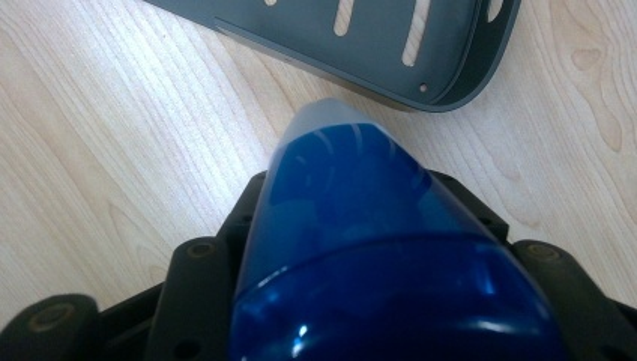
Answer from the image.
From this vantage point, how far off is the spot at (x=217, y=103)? Approximately 18.7 cm
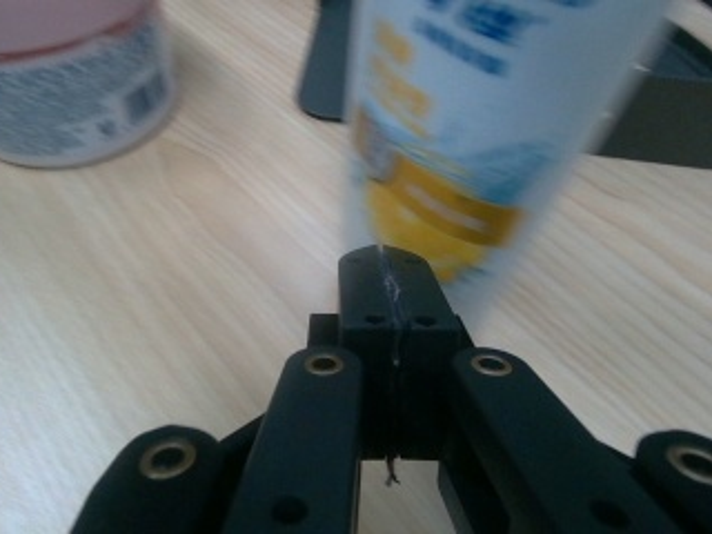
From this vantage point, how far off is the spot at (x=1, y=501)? Approximately 11.9 cm
